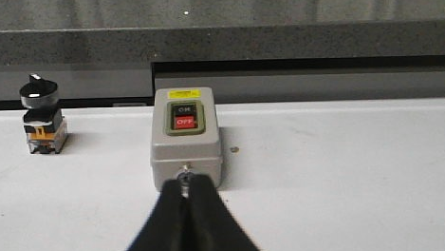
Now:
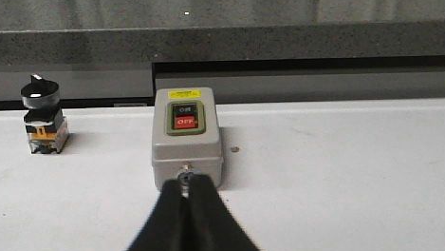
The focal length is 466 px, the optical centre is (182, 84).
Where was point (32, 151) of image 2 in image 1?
[31, 151]
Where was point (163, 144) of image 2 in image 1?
[162, 144]
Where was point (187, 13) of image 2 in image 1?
[186, 13]
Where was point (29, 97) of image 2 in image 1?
[28, 97]
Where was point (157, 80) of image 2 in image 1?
[157, 80]
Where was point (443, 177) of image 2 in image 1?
[443, 177]
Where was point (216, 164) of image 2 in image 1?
[216, 164]
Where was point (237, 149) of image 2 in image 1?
[237, 149]
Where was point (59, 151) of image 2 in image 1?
[58, 151]
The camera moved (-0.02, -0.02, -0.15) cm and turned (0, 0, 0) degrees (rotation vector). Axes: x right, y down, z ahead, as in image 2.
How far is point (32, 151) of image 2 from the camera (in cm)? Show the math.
In image 1: (31, 151)
Lens distortion: small
Corrected for the turn = (31, 151) rotated by (0, 0, 0) degrees = (31, 151)
Disparity in x = 31 - 32 = -1 px, too small to triangulate
Estimated depth ~ 45.6 cm
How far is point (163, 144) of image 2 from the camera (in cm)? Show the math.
In image 1: (162, 144)
Lens distortion: small
Corrected for the turn = (162, 144) rotated by (0, 0, 0) degrees = (162, 144)
Disparity in x = 162 - 163 = -1 px, too small to triangulate
Estimated depth ~ 37.7 cm
